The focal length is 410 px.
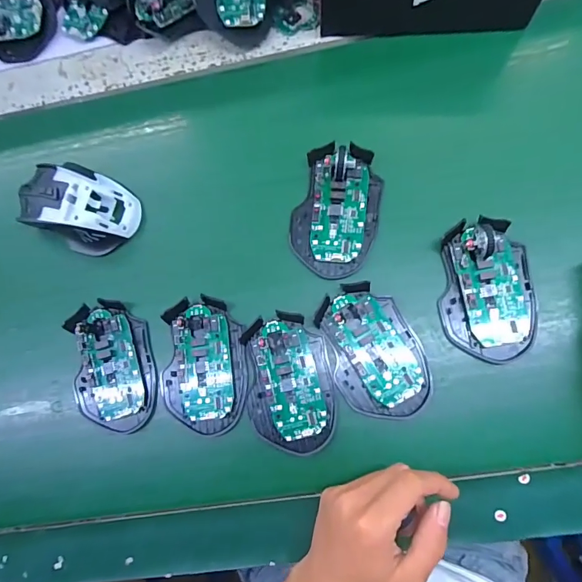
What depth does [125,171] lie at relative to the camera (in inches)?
15.94

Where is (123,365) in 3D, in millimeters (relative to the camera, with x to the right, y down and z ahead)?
(-148, 68, 349)

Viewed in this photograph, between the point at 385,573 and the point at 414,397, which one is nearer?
the point at 385,573

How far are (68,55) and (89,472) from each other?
416 mm

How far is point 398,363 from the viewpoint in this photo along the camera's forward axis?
33.6 cm

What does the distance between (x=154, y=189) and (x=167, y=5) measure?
0.165m

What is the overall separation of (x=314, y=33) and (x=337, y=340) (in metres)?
0.296

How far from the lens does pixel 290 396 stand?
13.20 inches

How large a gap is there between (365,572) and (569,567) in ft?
2.799

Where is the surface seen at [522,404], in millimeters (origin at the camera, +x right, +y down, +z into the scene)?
(187, 94, 336)

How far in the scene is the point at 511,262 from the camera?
0.352 m

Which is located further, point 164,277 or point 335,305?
point 164,277

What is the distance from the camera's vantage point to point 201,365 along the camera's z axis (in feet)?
1.138

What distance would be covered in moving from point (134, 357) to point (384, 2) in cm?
37.4

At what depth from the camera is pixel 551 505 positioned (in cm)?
31.2

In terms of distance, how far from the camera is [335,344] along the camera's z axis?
0.343m

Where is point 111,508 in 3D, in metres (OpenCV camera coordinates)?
(-0.157, 0.191, 0.333)

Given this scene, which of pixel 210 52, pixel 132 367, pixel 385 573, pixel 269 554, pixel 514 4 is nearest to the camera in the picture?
pixel 385 573

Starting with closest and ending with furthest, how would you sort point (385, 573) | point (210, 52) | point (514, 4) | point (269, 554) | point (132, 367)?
1. point (385, 573)
2. point (269, 554)
3. point (132, 367)
4. point (514, 4)
5. point (210, 52)

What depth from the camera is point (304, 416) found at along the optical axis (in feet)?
1.091

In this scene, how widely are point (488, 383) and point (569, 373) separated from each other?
0.064 m

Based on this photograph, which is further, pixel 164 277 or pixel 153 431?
pixel 164 277

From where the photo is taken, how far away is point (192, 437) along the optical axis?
0.337 m
